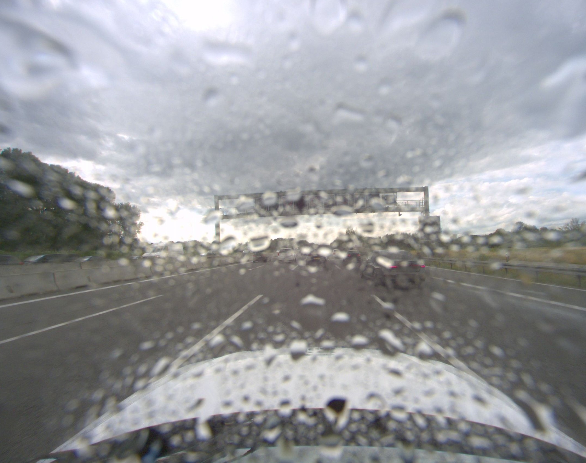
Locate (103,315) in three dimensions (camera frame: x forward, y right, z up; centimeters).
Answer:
(679, -465, -206)

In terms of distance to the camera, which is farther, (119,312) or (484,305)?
(119,312)

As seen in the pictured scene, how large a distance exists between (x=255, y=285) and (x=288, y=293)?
9.84ft

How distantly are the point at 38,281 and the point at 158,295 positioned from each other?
4769 millimetres

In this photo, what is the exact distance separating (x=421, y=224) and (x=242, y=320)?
31.1m

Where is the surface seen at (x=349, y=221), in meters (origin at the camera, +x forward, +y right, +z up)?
(33.54, 7.33, 1.29)

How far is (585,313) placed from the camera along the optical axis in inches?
221

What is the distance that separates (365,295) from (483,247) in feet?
201

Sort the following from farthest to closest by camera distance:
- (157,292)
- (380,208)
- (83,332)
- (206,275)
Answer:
(380,208)
(206,275)
(157,292)
(83,332)

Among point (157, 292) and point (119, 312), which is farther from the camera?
point (157, 292)

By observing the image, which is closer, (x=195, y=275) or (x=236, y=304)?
(x=236, y=304)

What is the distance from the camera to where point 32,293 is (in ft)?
33.4

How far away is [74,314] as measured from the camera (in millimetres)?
6837

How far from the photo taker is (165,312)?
6939mm

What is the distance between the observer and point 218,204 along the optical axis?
1383 inches

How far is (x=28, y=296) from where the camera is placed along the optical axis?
998cm

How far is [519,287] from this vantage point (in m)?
9.56

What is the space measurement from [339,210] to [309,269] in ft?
46.5

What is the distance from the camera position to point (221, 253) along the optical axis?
34880mm

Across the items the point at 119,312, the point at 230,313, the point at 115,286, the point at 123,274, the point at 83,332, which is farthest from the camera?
the point at 123,274

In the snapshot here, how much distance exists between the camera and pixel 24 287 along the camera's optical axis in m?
10.0

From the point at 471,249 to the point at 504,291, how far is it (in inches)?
2360

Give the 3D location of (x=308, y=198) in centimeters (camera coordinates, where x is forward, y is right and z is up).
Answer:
(3395, 206, 407)
